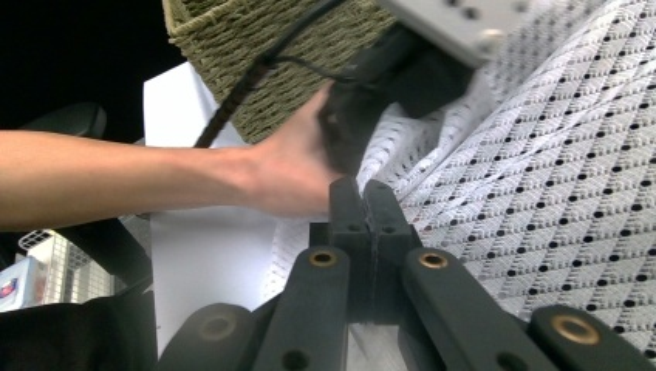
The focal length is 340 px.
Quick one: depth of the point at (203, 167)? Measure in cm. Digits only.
22.0
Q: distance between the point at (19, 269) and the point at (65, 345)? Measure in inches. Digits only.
38.8
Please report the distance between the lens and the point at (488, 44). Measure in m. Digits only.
0.100
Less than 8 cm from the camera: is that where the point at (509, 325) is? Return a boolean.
true
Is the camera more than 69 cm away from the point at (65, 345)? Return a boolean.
false
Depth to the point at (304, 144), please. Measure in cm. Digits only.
18.1
